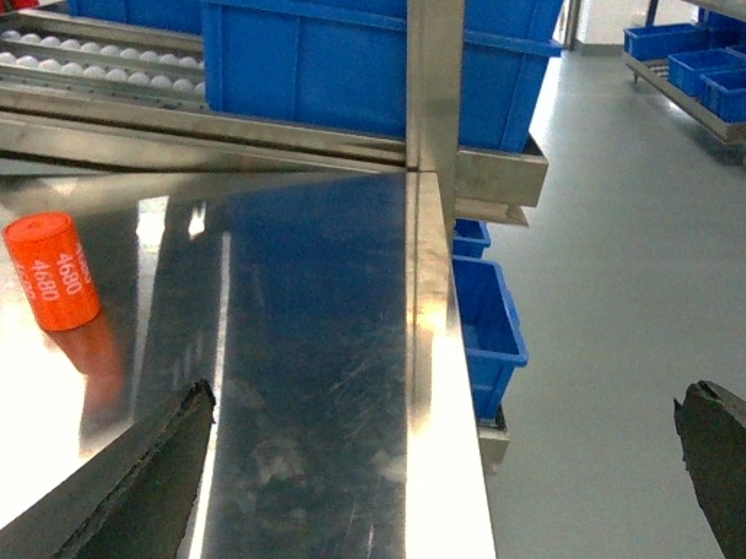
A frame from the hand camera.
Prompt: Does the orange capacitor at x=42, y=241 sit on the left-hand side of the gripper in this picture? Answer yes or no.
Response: yes

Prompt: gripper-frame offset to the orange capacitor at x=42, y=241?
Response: left by 26.8 cm / down by 12.5 cm / forward by 29.5 cm

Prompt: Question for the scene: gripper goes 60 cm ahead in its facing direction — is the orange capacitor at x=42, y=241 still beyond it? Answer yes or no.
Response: no

